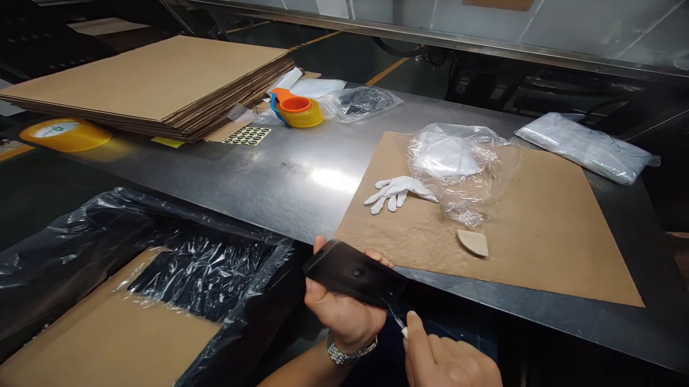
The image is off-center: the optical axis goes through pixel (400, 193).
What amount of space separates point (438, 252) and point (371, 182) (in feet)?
0.773

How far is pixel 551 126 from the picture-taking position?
47.9cm

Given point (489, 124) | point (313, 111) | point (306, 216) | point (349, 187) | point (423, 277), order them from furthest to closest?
point (489, 124) → point (313, 111) → point (349, 187) → point (306, 216) → point (423, 277)

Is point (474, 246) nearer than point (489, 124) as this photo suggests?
Yes

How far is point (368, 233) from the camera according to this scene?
32.8 cm

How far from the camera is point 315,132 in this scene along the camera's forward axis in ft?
1.612

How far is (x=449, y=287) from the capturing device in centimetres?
28.9

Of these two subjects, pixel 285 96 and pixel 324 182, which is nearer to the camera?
pixel 324 182

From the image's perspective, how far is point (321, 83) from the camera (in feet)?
1.893

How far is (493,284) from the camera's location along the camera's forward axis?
29.2 centimetres

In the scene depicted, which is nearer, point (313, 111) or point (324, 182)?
point (324, 182)

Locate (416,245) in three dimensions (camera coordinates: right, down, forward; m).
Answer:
(0.030, 0.129, 0.319)

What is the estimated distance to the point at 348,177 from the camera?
1.313 ft

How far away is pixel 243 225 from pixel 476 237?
1.597ft

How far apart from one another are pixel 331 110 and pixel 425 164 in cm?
36.8

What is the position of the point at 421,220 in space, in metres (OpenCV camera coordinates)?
(0.043, 0.074, 0.347)

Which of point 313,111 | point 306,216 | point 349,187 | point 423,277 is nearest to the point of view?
point 423,277

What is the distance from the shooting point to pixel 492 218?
0.351 meters

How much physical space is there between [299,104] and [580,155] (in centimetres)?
76.3

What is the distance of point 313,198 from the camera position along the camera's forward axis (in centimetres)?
36.6

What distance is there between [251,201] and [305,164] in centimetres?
15.3

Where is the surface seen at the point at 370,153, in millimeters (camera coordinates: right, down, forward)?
(-78, -140, 450)

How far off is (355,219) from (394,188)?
0.116m
